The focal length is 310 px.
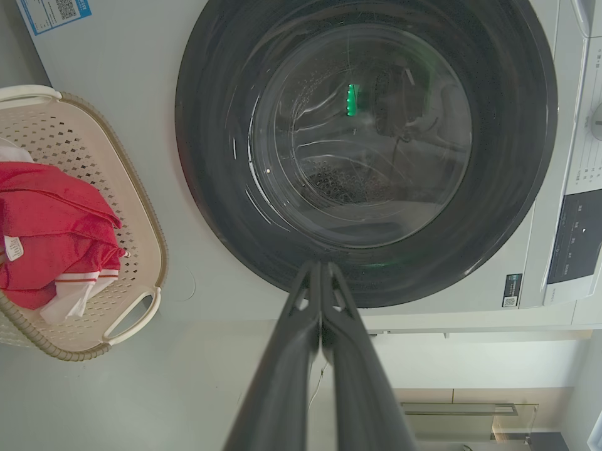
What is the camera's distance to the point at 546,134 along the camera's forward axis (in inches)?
12.23

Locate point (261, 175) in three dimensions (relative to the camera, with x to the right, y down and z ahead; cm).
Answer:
(-5.5, -6.9, 44.1)

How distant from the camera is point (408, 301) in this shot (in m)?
0.419

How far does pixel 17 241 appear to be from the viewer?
1.093 feet

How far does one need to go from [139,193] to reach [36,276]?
0.150 metres

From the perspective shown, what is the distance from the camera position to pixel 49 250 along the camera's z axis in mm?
363

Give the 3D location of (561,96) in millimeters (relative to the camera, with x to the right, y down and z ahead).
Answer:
(277, -138, 301)

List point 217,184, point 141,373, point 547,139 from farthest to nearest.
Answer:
1. point 141,373
2. point 217,184
3. point 547,139

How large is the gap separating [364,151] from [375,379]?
396 millimetres

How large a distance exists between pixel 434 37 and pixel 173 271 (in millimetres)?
504

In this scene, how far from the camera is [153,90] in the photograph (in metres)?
0.410

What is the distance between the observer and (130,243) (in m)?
0.463

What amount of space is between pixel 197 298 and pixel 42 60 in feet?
1.349

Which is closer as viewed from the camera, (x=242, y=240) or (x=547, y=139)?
(x=547, y=139)

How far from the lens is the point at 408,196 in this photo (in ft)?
1.360

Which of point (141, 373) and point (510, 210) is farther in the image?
point (141, 373)

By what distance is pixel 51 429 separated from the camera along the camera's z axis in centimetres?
42.1

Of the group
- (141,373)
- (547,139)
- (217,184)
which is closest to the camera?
(547,139)

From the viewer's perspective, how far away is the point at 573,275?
387 mm

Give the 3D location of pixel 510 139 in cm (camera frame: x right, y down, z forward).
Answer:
(23.6, -9.7, 32.8)

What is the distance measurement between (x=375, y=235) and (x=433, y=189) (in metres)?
0.101

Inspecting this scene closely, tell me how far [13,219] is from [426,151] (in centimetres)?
46.2

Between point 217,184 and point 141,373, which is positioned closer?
point 217,184
